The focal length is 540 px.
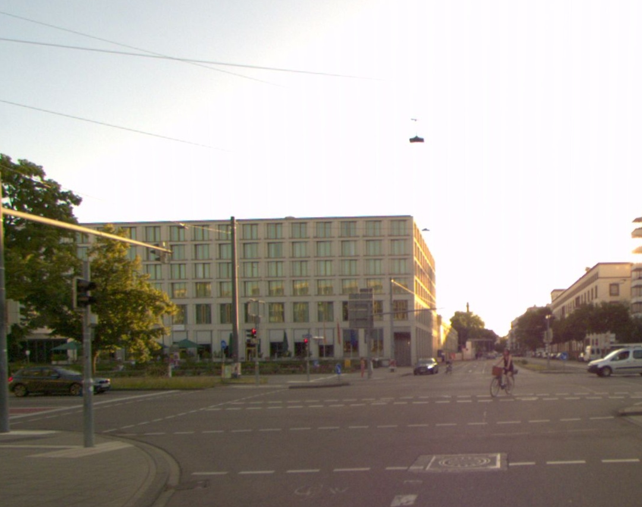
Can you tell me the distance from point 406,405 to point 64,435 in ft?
30.3

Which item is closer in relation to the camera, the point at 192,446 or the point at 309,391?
the point at 192,446

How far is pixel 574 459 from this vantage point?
6.93 meters

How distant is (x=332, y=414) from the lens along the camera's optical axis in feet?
52.6

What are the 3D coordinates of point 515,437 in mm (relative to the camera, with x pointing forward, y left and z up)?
(9571, -3719, -3473)

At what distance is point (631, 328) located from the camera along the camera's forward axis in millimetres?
65987

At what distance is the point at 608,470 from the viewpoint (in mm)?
6112

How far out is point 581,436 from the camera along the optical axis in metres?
8.94

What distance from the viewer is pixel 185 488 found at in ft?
25.1

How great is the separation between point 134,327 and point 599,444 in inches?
1520

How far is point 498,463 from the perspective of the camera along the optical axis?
736 cm

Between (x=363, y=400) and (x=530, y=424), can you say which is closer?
(x=530, y=424)

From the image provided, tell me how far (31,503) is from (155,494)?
1.27m

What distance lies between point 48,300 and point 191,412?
26929mm

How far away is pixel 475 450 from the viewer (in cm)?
836

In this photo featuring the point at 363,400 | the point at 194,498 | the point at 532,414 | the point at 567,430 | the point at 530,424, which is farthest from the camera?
the point at 363,400

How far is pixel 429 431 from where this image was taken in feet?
37.4

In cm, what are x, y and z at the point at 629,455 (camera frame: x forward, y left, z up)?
(686, -455, -292)

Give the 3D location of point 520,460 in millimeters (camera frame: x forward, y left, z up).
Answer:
(7315, -2934, -3036)

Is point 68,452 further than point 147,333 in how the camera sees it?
No

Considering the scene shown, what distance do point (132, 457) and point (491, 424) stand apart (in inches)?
283

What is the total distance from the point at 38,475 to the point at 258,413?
9148mm

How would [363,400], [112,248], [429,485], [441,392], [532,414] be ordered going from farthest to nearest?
[112,248] → [441,392] → [363,400] → [532,414] → [429,485]
